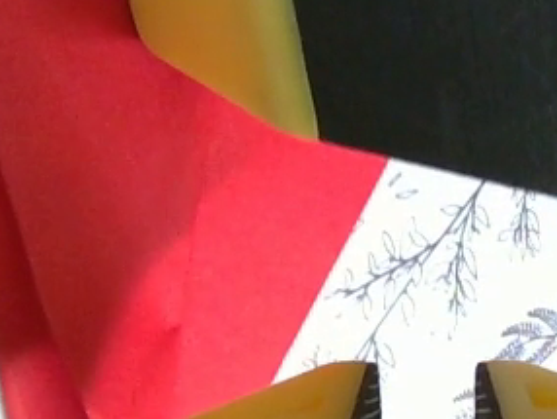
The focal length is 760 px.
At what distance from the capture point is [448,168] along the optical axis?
8.5cm

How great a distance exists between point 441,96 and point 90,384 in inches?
2.85

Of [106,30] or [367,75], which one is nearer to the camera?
[367,75]

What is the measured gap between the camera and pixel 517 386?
3.15 inches

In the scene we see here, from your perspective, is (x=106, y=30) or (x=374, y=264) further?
(x=374, y=264)

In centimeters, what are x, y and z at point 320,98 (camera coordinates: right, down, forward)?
(0.5, -1.3, 8.7)

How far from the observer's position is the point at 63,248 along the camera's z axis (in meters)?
0.12

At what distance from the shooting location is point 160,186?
0.12 metres

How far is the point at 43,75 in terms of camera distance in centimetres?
11.1

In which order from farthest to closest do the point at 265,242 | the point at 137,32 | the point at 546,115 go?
the point at 265,242, the point at 137,32, the point at 546,115

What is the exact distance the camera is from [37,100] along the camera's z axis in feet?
0.36

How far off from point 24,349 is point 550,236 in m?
0.12

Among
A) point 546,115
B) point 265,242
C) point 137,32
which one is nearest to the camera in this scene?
point 546,115

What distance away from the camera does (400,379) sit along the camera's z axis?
0.518 ft

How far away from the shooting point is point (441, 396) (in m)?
0.17

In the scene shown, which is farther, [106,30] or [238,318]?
[238,318]

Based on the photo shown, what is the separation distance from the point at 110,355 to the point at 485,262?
82 millimetres

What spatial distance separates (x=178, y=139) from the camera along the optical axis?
0.12m

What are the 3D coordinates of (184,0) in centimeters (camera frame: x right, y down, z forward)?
(-1.2, -2.7, 9.9)

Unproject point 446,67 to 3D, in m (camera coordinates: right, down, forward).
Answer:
(0.018, -0.015, 0.080)

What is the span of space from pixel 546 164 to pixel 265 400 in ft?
0.13

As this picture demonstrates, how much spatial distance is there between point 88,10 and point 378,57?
50 mm

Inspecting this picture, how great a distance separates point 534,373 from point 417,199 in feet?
0.23
